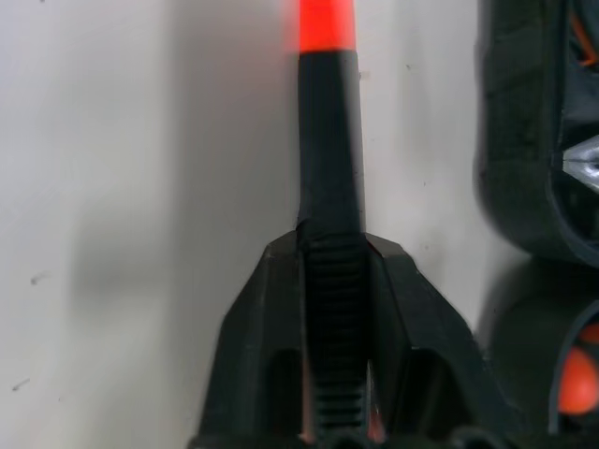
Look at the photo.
How far is pixel 54,146 from me, looking through this camera?
[A] 6.4 inches
[B] 3.5 inches
[C] 1.9 inches
Answer:
B
How far is pixel 358,422 from me, looking through this camera?
[A] 5.7 inches
[B] 3.3 inches
Answer:
B
How far is pixel 281,318 from me, looking through this camera?
[A] 3.5 inches
[B] 5.0 inches
[C] 2.5 inches
Answer:
C
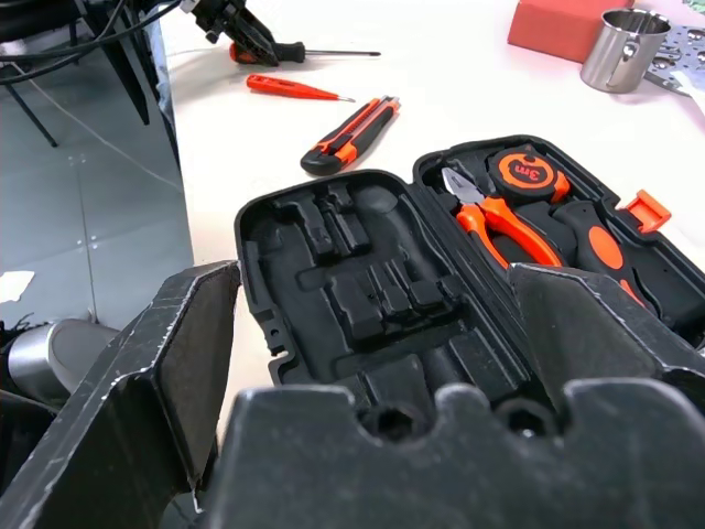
How far is pixel 331,207 from me, looking through this camera?
[A] 13.3 inches
[B] 1.3 inches
[C] 6.2 inches
[D] 2.8 inches
Answer:
A
How far is pixel 278,227 from me, looking through this camera?
[A] 23.8 inches
[B] 13.3 inches
Answer:
B
How far is pixel 196,471 from me, looking through this camera?
[A] 2.6 inches
[B] 4.5 inches
Answer:
A
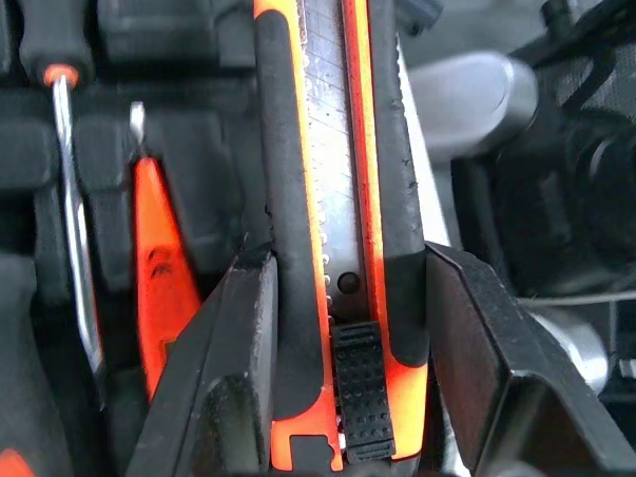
How far is pixel 205,92 from me, looking through this camera?
[A] 5.6 inches
[B] 10.0 inches
[C] 3.1 inches
Answer:
A
How far is pixel 53,76 from me, looking through this camera?
[A] 3.4 inches
[B] 4.8 inches
[C] 6.8 inches
[D] 2.3 inches
Answer:
B
How far is pixel 373,86 from me, looking through this camera?
[A] 8.5 inches
[B] 4.0 inches
Answer:
B
